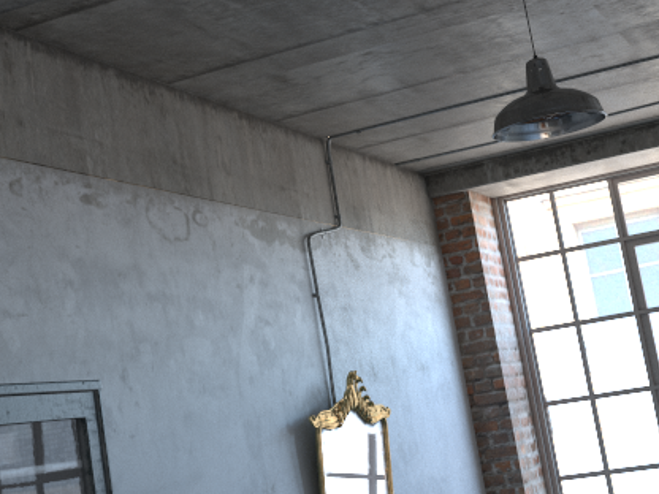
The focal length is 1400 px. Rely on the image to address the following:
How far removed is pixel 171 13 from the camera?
613 cm

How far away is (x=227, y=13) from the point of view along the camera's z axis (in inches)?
247

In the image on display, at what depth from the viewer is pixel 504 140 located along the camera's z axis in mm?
6368

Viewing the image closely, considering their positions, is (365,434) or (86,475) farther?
(365,434)

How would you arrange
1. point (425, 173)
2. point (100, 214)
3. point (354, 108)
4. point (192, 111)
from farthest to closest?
point (425, 173) → point (354, 108) → point (192, 111) → point (100, 214)

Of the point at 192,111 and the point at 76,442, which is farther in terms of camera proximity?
the point at 192,111

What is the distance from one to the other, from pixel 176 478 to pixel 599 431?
5.76 meters

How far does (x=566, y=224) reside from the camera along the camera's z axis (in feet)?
38.6

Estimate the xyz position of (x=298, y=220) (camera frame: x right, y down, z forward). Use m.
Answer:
(-0.19, -0.16, 8.63)

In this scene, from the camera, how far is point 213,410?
23.1ft

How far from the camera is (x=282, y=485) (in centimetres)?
765

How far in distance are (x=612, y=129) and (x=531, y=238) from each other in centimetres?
148

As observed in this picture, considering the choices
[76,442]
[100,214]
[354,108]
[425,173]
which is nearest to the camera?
[76,442]

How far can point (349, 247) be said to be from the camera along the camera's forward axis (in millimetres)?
9366

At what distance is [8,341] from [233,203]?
2.46 meters

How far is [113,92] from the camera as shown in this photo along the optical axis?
22.1 feet

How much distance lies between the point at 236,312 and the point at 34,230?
190 cm

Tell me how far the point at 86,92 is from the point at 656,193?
6.29 metres

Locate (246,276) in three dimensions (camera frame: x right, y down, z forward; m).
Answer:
(-0.46, 0.16, 7.75)

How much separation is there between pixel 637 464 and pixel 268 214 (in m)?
4.69

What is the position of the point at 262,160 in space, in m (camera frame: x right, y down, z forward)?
(-0.40, -0.51, 8.28)

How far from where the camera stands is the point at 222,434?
7.10 metres

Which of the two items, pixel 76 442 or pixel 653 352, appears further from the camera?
pixel 653 352
